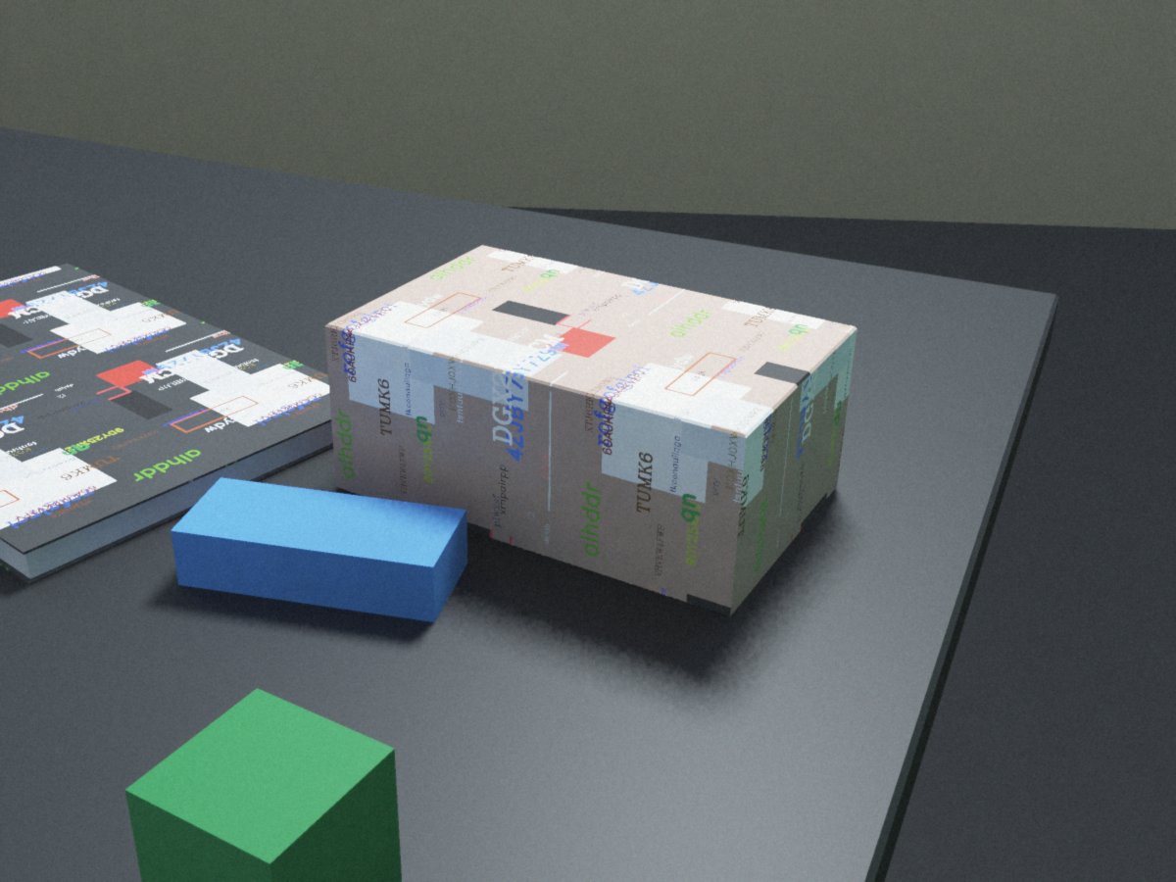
Q: Which of the box at pixel 595,417 or the book at pixel 130,416 is the shorter distance from the camera?
A: The box at pixel 595,417 and the book at pixel 130,416 differ in depth, and the closer of them is the box.
Q: Give the depth of the block at pixel 322,548 relative to the camera.
A: In camera coordinates, the block at pixel 322,548 has a depth of 0.422 metres.
Q: I need to know which of the spot at 353,744 and the spot at 991,756 is farther from the camera.
A: Depth comparison of the spot at 353,744 and the spot at 991,756: the farther is the spot at 991,756.
Q: Work out how far the spot at 538,420 is from the camera's viewpoint.
A: In camera coordinates, the spot at 538,420 has a depth of 0.436 metres.
Q: In this picture, how far from the camera is the spot at 131,306?
A: From where the picture was taken, the spot at 131,306 is about 0.616 metres away.
